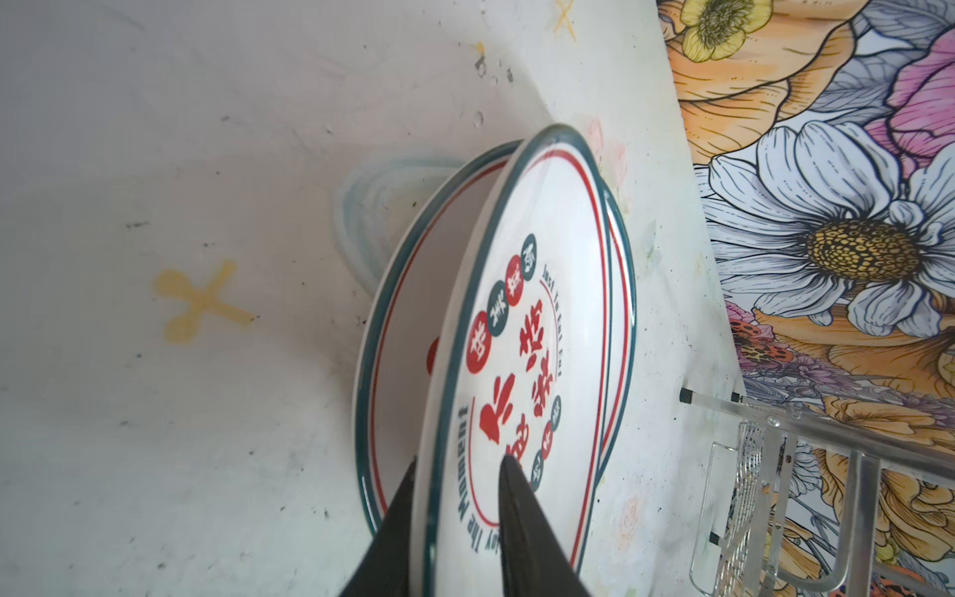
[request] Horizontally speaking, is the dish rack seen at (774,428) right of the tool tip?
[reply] Yes
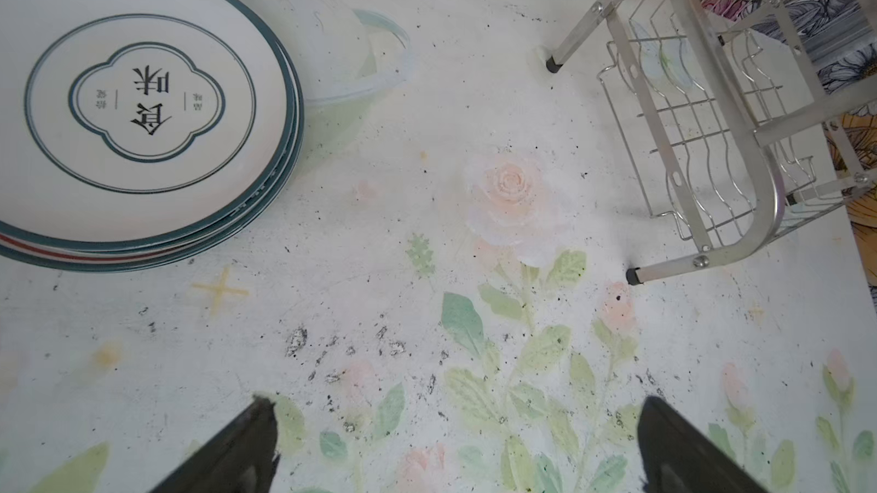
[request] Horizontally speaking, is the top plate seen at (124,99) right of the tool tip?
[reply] No
